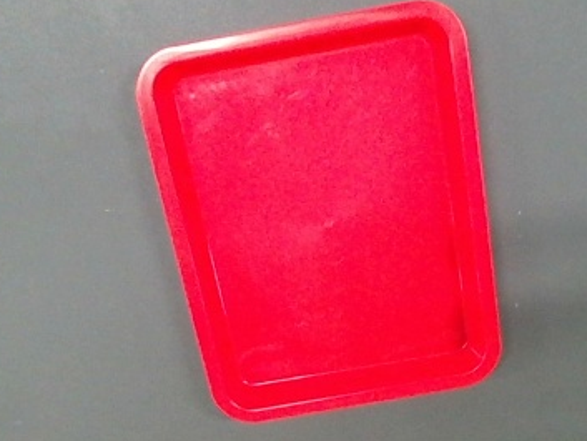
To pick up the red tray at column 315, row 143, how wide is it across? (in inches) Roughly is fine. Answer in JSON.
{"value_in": 10}
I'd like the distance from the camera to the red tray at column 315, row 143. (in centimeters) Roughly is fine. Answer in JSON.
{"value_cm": 55}
